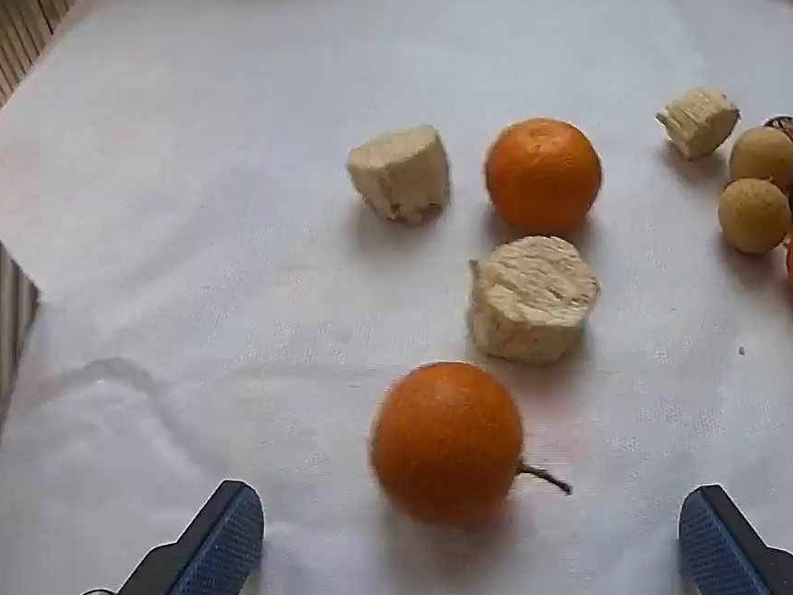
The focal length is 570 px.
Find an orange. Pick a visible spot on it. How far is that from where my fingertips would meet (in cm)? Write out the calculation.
Where the fingertips would meet: at (470, 493), depth ≈ 13.1 cm
Orange: at (541, 167), depth ≈ 13.2 cm
Ahead = object depth − fingertip depth = 13.2 − 13.1 = 0.1 cm
Right of the fingertips ≈ 1.7 cm
Down from the fingertips ≈ -7.8 cm
Total distance = √(ahead² + right² + down²) = √(0.1² + 1.7² + (-7.8)²) = 8.0 cm
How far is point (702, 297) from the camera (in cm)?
13.5
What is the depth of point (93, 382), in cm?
12.6
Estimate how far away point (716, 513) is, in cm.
9.1
